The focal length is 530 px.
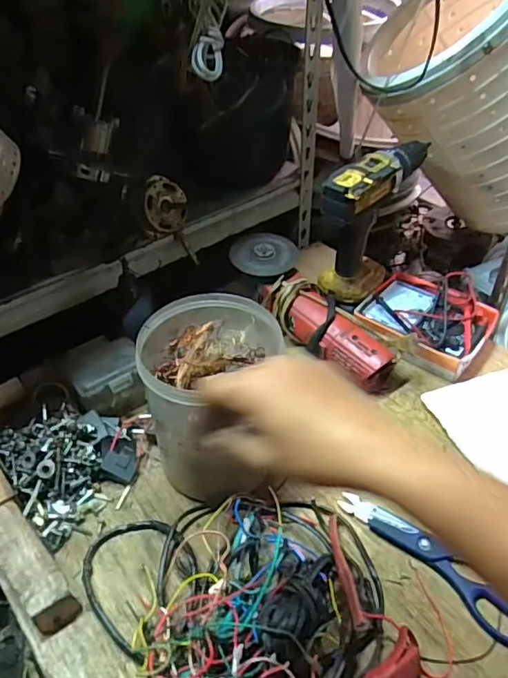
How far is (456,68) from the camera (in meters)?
0.661

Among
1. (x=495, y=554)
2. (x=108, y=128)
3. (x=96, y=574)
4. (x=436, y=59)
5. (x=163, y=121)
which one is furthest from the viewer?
(x=163, y=121)

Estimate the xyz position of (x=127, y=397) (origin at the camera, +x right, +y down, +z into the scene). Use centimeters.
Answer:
(-15.7, 7.2, 65.6)

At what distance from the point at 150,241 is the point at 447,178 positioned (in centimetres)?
46.6

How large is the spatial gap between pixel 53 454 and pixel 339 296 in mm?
423

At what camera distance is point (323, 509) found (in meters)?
0.549

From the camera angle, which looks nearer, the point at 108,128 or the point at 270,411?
the point at 270,411

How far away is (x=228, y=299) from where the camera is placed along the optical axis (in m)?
0.536

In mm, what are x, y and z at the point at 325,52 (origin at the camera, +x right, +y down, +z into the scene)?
(109, -436, 803)

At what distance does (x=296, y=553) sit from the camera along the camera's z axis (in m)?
0.495

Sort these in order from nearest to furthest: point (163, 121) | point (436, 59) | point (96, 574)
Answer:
point (96, 574) → point (436, 59) → point (163, 121)

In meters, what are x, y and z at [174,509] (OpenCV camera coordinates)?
(-0.085, 0.182, 0.565)

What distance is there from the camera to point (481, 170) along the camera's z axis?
2.546ft

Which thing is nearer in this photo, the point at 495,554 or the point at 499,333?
the point at 495,554

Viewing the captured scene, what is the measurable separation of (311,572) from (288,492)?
9.5 centimetres

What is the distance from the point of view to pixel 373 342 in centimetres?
66.9

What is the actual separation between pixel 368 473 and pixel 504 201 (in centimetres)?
66.9

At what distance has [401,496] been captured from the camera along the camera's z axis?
283 mm

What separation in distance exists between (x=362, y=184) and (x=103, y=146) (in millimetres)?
372

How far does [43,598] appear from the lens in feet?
1.507

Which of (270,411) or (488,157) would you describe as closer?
(270,411)

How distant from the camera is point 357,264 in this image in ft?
2.385

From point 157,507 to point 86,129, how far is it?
0.521 m
